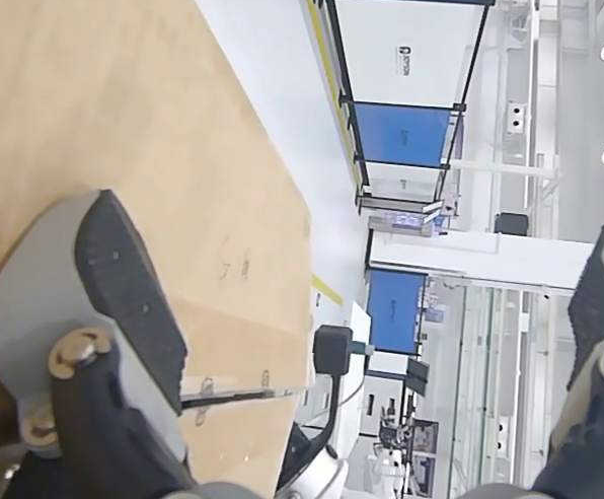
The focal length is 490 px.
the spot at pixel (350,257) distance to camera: 622 cm.
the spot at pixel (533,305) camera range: 724 cm.
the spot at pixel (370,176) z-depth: 623 cm.
